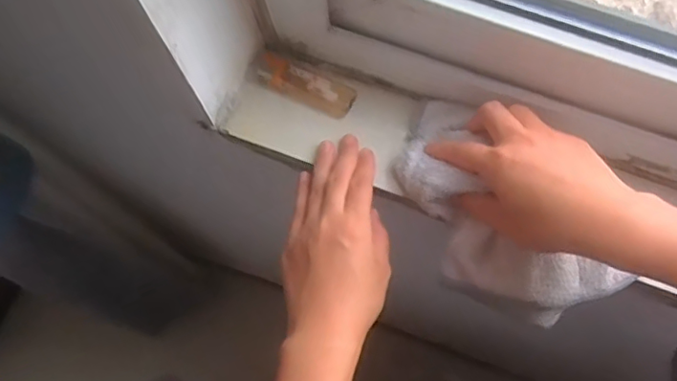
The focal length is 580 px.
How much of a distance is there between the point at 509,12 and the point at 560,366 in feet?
2.889

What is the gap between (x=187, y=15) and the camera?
36.2 cm

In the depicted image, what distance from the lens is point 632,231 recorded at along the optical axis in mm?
304

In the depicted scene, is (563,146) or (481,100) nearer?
(563,146)

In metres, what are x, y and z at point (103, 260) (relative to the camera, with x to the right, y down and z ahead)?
(-0.355, 0.108, 0.898)

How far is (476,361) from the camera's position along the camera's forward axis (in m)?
1.150

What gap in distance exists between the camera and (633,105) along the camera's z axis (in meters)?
0.393

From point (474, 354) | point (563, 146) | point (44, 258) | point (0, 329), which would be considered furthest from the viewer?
point (0, 329)

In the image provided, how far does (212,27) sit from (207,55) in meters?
0.019

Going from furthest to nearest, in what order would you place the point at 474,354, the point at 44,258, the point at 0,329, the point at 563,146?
the point at 0,329, the point at 474,354, the point at 44,258, the point at 563,146

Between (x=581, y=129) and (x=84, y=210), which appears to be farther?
(x=84, y=210)

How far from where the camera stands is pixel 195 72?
393 mm

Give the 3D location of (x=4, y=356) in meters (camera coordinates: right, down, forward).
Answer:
(-0.755, 0.378, 1.343)

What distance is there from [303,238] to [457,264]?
11.4 cm

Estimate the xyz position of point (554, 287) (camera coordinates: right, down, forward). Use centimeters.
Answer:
(14.7, 6.6, 38.3)

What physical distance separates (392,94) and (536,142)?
0.471 ft

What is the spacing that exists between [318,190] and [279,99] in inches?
3.62

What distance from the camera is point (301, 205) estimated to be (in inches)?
16.62

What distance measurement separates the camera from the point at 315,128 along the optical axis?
45.8 cm

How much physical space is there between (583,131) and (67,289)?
0.755m

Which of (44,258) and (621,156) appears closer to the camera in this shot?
(621,156)

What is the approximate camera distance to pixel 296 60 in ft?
1.550

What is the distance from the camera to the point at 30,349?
137.8 cm
